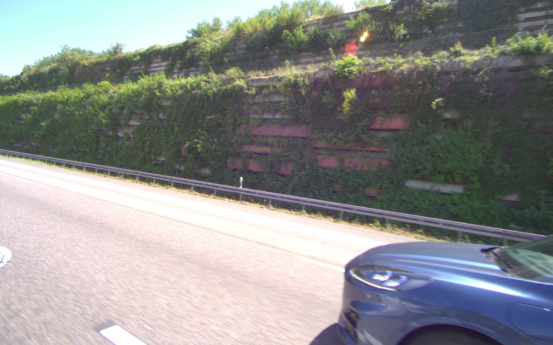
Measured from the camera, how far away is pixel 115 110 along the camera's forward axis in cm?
2948

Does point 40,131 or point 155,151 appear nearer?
point 155,151

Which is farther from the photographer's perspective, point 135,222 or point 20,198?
point 20,198

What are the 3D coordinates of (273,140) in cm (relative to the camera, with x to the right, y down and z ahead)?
(-27, -259, 1929)

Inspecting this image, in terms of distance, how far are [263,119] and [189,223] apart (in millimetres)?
13606

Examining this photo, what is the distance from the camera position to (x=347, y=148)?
16652mm

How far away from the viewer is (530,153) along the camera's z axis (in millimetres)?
12238

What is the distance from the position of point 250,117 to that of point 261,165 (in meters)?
3.90

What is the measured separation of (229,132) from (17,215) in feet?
51.9

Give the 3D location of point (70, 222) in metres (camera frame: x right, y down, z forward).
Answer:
(-4.63, 0.90, 6.34)

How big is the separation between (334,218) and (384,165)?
3911 millimetres

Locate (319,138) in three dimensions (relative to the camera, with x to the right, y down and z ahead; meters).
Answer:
(2.56, -2.46, 17.46)

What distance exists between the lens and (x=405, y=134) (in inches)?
583

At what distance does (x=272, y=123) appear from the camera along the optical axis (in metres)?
19.6

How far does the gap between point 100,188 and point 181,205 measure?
555 centimetres

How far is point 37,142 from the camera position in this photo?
3744 cm

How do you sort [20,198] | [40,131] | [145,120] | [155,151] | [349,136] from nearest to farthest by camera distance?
[20,198] < [349,136] < [155,151] < [145,120] < [40,131]

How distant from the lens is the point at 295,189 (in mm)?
17275

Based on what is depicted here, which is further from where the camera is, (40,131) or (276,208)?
(40,131)

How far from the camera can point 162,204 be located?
11.0m

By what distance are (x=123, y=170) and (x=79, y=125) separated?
1716 centimetres

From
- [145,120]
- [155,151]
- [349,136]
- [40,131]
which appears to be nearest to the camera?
[349,136]

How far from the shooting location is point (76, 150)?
32016 mm
